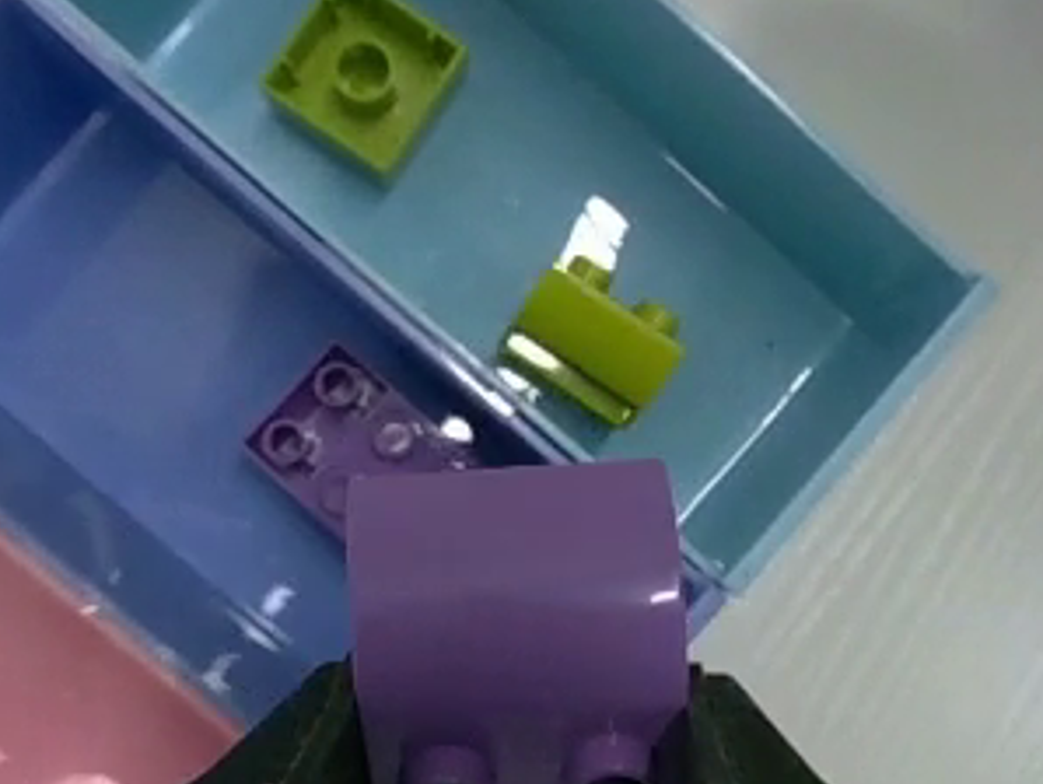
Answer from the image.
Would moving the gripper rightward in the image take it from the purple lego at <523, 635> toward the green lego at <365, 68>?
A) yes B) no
B)
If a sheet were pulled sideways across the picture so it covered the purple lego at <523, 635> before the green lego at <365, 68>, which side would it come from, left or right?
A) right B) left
A)
